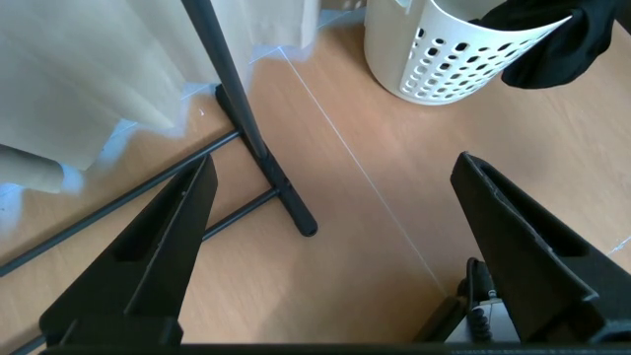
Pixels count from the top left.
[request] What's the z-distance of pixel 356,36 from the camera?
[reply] About 83.0 cm from the camera.
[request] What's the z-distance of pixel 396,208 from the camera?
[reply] About 72.7 cm from the camera.
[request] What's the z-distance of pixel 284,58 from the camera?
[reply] About 81.1 cm from the camera.
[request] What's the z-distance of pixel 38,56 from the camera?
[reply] About 45.8 cm from the camera.
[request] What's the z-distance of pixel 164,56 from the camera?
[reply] About 62.3 cm from the camera.
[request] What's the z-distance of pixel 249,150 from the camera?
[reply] About 73.7 cm from the camera.
